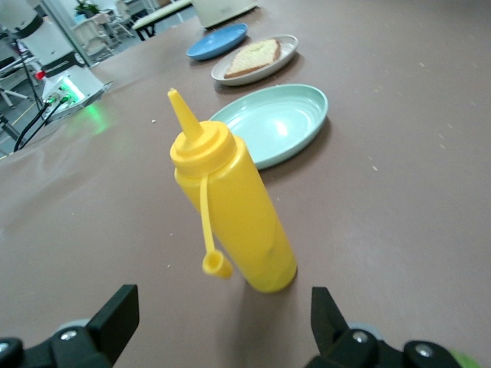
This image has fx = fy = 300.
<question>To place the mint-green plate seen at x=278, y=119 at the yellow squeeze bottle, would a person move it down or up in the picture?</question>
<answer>Down</answer>
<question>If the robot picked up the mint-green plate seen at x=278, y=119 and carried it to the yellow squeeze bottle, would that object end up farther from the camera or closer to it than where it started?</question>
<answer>Closer</answer>
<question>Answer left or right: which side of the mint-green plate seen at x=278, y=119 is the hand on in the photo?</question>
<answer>Left</answer>
